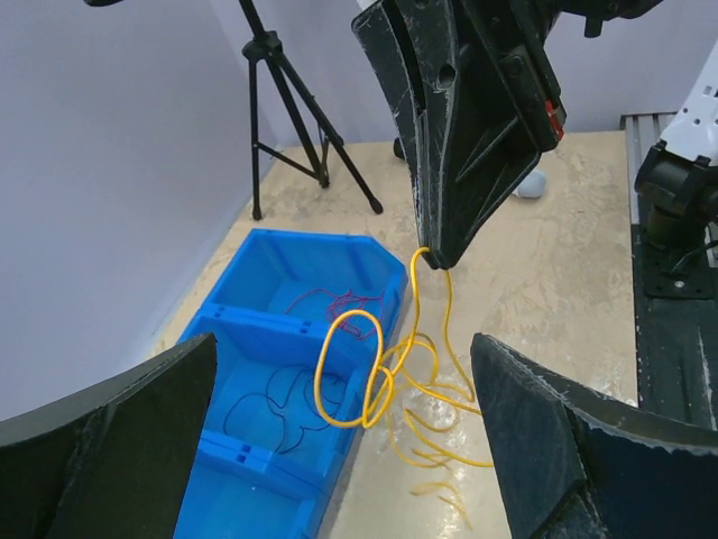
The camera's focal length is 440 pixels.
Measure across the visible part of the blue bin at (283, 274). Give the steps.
Physical size ≈ 25.2 cm
Opposite edges: (229, 265), (404, 290)
Size in pixels = √((404 - 229)² + (290 - 265)²) = 177 px
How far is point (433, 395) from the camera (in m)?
0.530
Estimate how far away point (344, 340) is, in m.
0.514
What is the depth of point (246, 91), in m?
0.942
